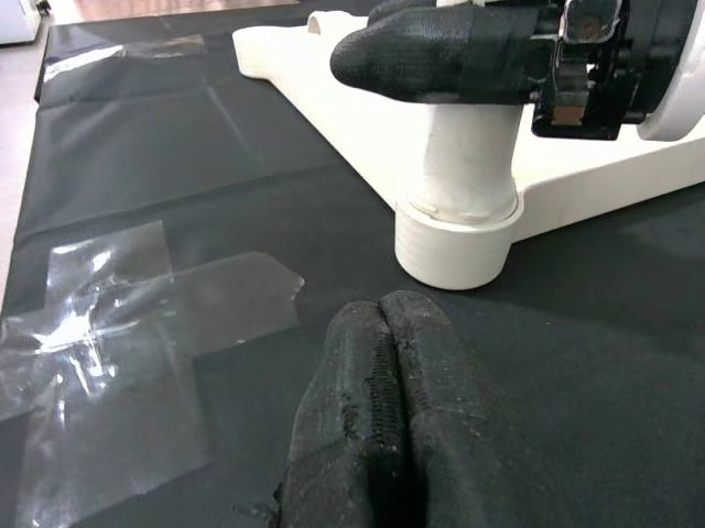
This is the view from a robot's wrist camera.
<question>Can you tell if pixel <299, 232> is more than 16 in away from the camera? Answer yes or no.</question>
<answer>No</answer>
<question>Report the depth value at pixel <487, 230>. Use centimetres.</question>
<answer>About 17.6 cm</answer>
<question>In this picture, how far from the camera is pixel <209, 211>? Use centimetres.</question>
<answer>About 24.6 cm</answer>
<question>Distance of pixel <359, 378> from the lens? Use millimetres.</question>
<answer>About 65 mm</answer>
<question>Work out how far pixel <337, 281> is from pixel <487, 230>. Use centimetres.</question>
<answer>About 7.0 cm</answer>
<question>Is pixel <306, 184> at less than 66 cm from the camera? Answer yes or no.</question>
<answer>Yes</answer>
